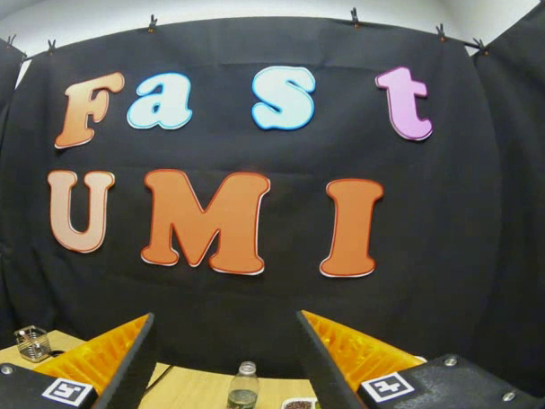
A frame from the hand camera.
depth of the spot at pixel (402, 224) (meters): 0.742
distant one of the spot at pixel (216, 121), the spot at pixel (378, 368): spot at pixel (216, 121)
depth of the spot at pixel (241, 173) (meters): 0.748
